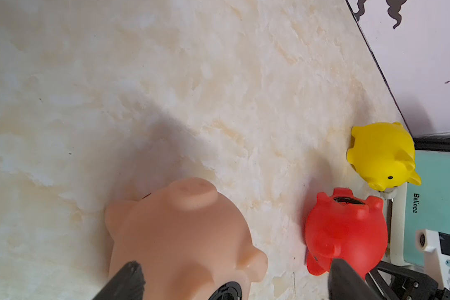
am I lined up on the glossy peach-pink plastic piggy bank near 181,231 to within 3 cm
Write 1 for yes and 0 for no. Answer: 0
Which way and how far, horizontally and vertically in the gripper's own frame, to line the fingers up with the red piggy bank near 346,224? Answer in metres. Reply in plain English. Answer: Aligning the claw with the red piggy bank near 346,224 in the gripper frame takes 0.149 m right and 0.189 m down.
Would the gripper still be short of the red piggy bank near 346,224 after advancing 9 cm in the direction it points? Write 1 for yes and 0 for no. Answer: 1
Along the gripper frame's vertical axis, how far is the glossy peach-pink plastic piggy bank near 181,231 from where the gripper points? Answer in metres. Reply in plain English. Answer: For the arm to point straight at the glossy peach-pink plastic piggy bank near 181,231, its up/down shift in the gripper's frame is 0.047 m down.
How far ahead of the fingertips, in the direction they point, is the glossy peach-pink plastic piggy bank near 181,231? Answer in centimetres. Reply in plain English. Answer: To be level with the glossy peach-pink plastic piggy bank near 181,231, the gripper must still advance 6.2 cm.
